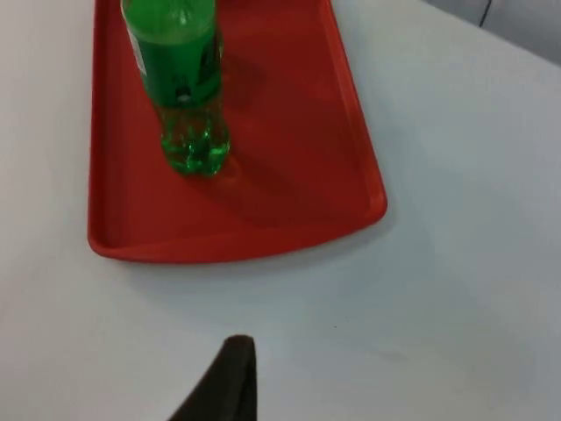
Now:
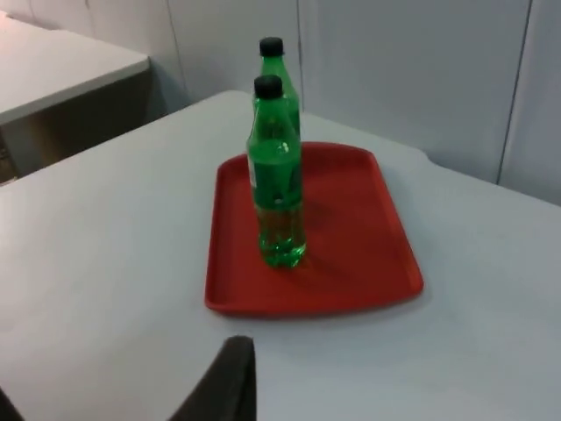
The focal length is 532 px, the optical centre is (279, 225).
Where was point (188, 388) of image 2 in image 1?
[76, 379]
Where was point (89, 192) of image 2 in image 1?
out of view
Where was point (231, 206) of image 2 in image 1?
[119, 66]
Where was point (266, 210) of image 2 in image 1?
[167, 108]
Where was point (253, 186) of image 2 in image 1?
[142, 72]
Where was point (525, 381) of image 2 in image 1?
[513, 345]
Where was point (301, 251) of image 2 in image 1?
[223, 152]
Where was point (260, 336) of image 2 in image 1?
[173, 290]
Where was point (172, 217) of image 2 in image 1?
[31, 86]
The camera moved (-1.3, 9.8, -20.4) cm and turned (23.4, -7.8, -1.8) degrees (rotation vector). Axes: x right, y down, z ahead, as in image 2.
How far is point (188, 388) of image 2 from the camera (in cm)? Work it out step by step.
Match in image 1: (76, 379)
Lens distortion: small
Corrected for the turn = (76, 379) rotated by (-23.4, 7.8, 1.8) degrees = (110, 641)
Disparity in y = 641 - 388 = 253 px
Pixels from centre = 641 - 225 = 416 px
Depth = (focal length * move down - pixels from centre * move ahead) / disparity = (532 * 9.8 - 416 * (-20.4)) / 253 = (5213.6 - (-8486.4)) / 253 = 13700 / 253 = 54.2 cm
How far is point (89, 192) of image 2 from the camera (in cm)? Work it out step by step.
Match in image 1: out of view, so can't triangulate
Estimated depth: about 86.6 cm
